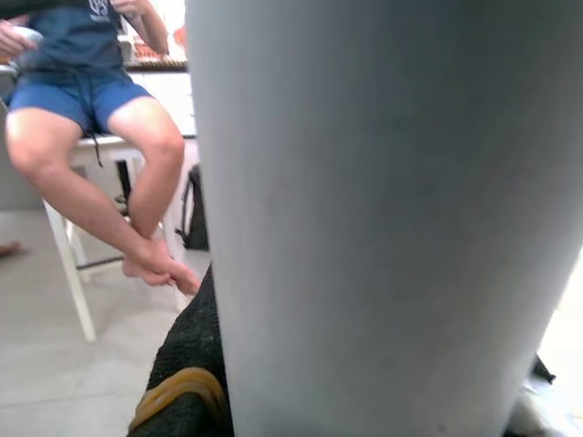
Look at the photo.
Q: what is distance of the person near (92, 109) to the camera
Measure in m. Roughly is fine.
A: Depth: 0.91 meters.
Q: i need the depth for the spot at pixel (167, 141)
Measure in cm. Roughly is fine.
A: 86 centimeters or so.
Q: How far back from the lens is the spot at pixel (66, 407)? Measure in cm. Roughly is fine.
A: About 89 centimeters from the camera.
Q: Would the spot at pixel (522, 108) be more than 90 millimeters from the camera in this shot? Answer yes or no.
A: no
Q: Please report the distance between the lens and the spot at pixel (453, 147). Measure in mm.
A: The depth is 44 millimeters.
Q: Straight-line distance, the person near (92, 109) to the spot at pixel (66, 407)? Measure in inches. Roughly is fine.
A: ~29 inches
